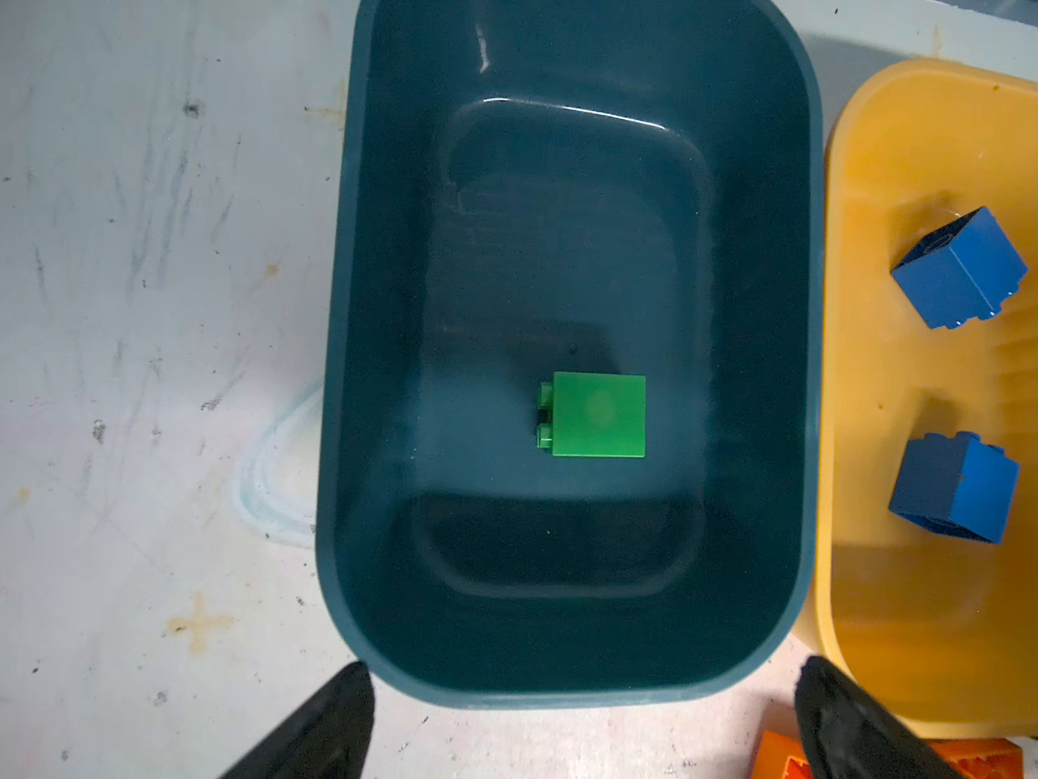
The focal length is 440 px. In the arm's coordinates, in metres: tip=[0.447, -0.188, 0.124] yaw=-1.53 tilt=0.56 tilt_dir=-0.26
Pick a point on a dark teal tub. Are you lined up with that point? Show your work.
Dark teal tub: at (580, 180)
Spot straight below the gripper: (536, 557)
Gap right in the picture ≈ 0.020 m
Gap up in the picture ≈ 0.168 m
Picture right, in the arm's axes = (cos(yaw), sin(yaw)) = (cos(-1.53), sin(-1.53)) = (0.041, -0.999)
Picture up, in the arm's axes = (-sin(yaw), cos(yaw)) = (0.999, 0.041)
Move = gap right × picture right + gap up × picture up = 0.020 × (0.041, -0.999) + 0.168 × (0.999, 0.041) = (0.169, -0.013) m
Goal = tip + move = (0.447, -0.188) + (0.169, -0.013) = (0.616, -0.201) m
Distance to move = √(0.169² + (-0.013)²) = 0.169 m
Lined up (within 0.02 m)? 0.169 ≥ 0.02, so no
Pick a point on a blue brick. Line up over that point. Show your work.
Blue brick: at (960, 271)
Spot straight below the gripper: (536, 557)
Gap right in the picture ≈ 0.200 m
Gap up in the picture ≈ 0.126 m
Picture right, in the arm's axes = (cos(yaw), sin(yaw)) = (cos(-1.53), sin(-1.53)) = (0.041, -0.999)
Picture up, in the arm's axes = (-sin(yaw), cos(yaw)) = (0.999, 0.041)
Move = gap right × picture right + gap up × picture up = 0.200 × (0.041, -0.999) + 0.126 × (0.999, 0.041) = (0.134, -0.195) m
Goal = tip + move = (0.447, -0.188) + (0.134, -0.195) = (0.581, -0.383) m
Distance to move = √(0.134² + (-0.195)²) = 0.237 m
Already lined up (within 0.02 m)? 0.237 ≥ 0.02, so no
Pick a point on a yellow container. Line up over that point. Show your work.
Yellow container: at (999, 639)
Spot straight below the gripper: (536, 557)
Gap right in the picture ≈ 0.228 m
Gap up in the picture ≈ -0.041 m
Picture right, in the arm's axes = (cos(yaw), sin(yaw)) = (cos(-1.53), sin(-1.53)) = (0.041, -0.999)
Picture up, in the arm's axes = (-sin(yaw), cos(yaw)) = (0.999, 0.041)
Move = gap right × picture right + gap up × picture up = 0.228 × (0.041, -0.999) + (-0.041) × (0.999, 0.041) = (-0.032, -0.229) m
Goal = tip + move = (0.447, -0.188) + (-0.032, -0.229) = (0.415, -0.417) m
Distance to move = √((-0.032)² + (-0.229)²) = 0.231 m
Already lined up (within 0.02 m)? 0.231 ≥ 0.02, so no
